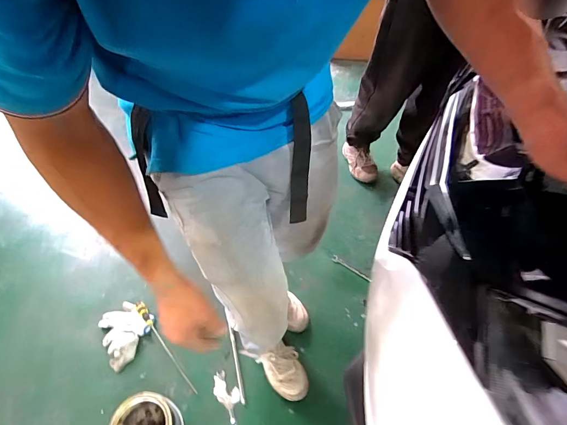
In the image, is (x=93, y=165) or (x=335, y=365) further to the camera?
(x=335, y=365)

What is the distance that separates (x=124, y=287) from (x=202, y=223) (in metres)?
0.896

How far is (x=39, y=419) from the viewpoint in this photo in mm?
932

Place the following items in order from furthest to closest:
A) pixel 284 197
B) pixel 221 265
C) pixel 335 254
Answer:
pixel 335 254 > pixel 284 197 > pixel 221 265

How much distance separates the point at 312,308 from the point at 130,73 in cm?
98.9

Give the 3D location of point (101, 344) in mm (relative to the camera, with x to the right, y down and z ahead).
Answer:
(-617, 451, 1078)

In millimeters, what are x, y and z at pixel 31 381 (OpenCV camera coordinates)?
(-805, 542, 994)

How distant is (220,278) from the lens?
0.534 metres

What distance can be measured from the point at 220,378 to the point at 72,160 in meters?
0.889

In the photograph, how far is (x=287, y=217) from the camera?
743 mm

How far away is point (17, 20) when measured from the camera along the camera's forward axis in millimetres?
193

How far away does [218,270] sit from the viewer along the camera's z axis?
521mm

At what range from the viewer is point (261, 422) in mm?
932

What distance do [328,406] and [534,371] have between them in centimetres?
76.2

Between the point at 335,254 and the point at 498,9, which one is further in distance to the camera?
the point at 335,254

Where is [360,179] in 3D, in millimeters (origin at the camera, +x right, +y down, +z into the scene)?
(330, -135, 1497)

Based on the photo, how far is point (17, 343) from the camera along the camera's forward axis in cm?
107.1

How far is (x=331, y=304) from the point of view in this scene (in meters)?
1.180

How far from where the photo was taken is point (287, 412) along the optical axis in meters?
0.953

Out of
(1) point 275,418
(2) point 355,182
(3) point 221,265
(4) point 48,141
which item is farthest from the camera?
(2) point 355,182

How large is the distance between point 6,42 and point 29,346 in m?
1.246

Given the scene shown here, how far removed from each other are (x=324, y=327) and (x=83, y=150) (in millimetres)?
988

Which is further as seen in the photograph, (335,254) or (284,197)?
(335,254)
